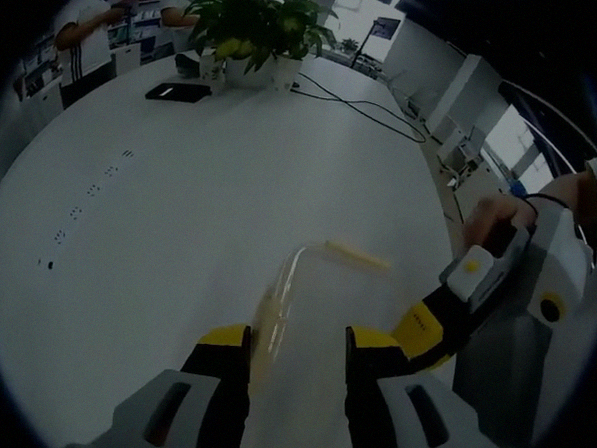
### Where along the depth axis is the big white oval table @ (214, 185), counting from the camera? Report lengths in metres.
0.249 meters.

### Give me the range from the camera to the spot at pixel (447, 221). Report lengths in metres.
2.059 meters.

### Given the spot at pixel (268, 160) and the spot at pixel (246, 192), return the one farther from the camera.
The spot at pixel (268, 160).

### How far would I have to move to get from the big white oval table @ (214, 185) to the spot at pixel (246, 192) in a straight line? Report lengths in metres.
0.044 meters.

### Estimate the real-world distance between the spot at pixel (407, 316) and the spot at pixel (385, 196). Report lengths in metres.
0.276 meters.

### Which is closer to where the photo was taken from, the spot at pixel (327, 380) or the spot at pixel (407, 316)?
The spot at pixel (407, 316).

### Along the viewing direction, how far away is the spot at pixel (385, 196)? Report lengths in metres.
0.344 meters.

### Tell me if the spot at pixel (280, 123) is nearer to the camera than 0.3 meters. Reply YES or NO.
NO.

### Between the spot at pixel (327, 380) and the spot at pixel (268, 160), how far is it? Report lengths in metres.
0.296 meters.

